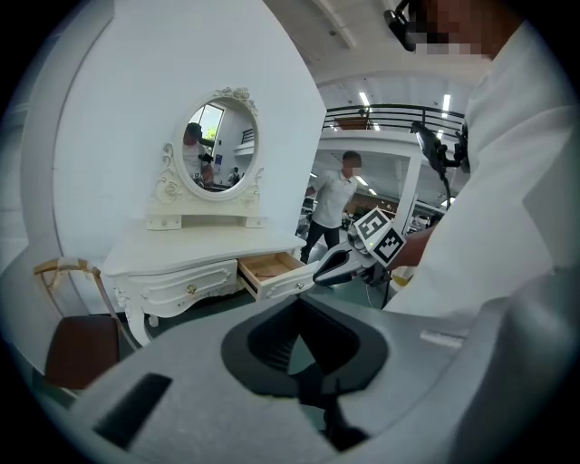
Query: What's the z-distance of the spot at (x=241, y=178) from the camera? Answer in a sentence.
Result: The camera's distance to the spot at (x=241, y=178) comes out to 81.7 centimetres.
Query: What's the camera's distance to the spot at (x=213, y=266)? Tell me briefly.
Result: The spot at (x=213, y=266) is at a depth of 44.4 centimetres.
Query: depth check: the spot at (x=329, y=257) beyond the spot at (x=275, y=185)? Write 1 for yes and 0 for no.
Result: 0
